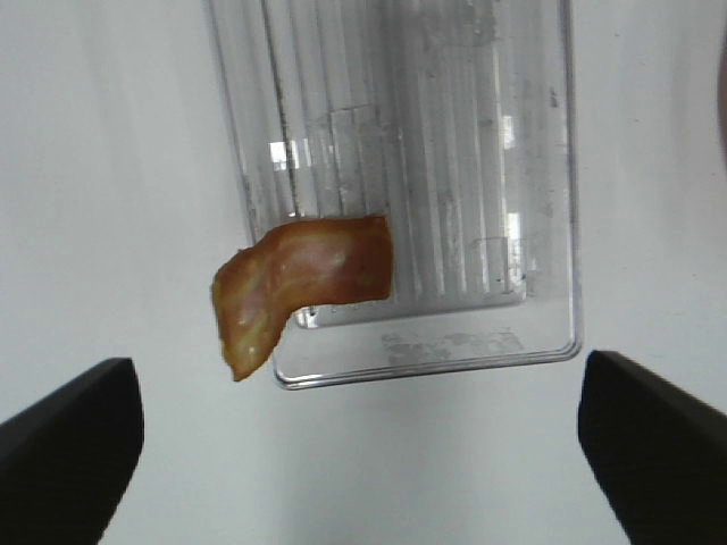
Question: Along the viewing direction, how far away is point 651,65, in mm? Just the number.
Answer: 263

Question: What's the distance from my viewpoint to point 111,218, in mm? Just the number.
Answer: 268

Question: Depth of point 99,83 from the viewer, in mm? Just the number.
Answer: 254

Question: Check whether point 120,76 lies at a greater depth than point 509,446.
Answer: no

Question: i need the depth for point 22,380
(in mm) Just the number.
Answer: 284

